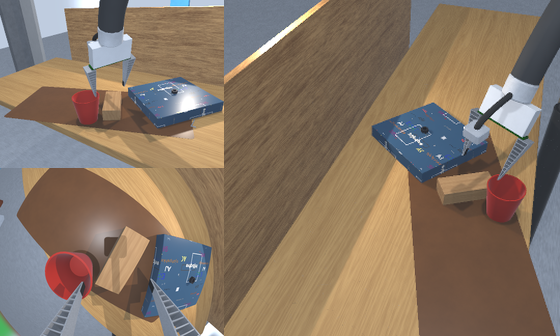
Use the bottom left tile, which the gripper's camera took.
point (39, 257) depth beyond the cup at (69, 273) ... 68.9 centimeters
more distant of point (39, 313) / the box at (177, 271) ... point (39, 313)
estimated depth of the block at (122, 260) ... 18.4 centimeters
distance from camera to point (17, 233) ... 83.3 centimeters
